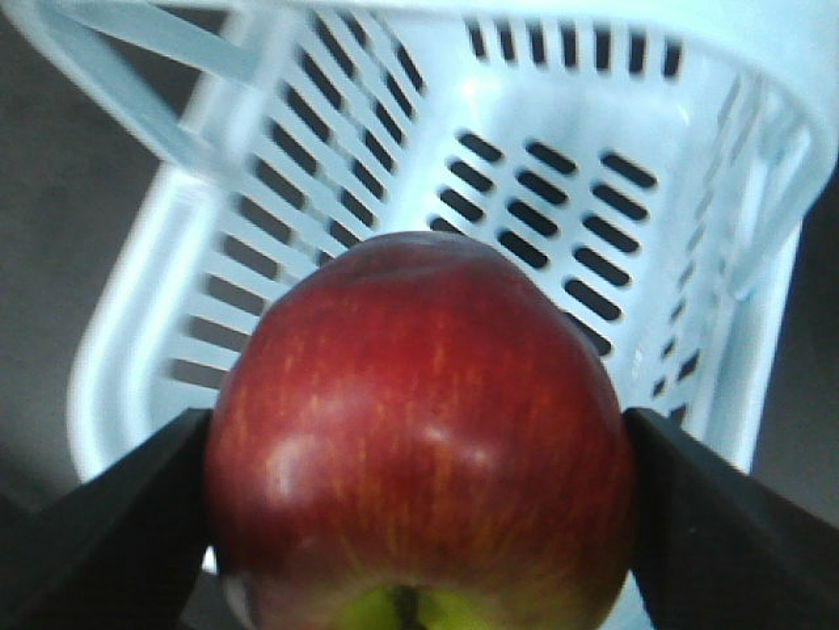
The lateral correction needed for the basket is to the right.
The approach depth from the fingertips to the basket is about 9.6 inches.
